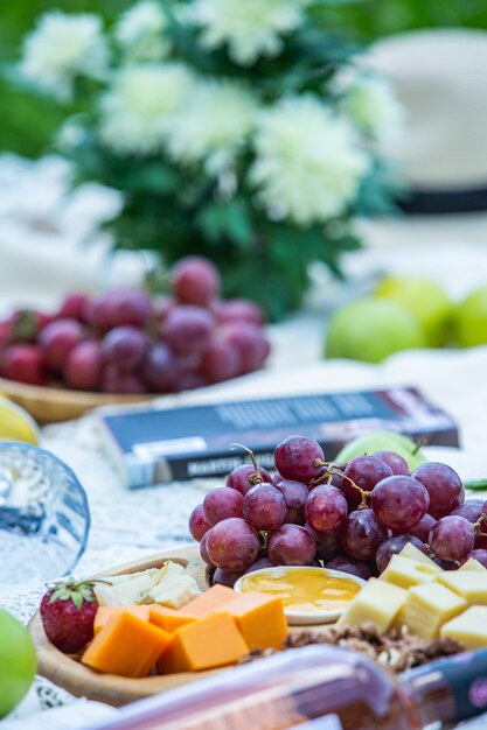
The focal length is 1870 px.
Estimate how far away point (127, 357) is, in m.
1.27
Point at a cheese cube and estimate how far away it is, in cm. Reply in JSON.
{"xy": [203, 645], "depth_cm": 76.0}
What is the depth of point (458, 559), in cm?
82.2
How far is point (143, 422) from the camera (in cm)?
115.2
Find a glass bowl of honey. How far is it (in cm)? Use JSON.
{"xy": [305, 591], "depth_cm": 81.2}
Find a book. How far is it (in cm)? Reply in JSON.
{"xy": [262, 429], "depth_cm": 112.1}
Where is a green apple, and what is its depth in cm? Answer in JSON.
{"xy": [371, 330], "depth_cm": 139.9}
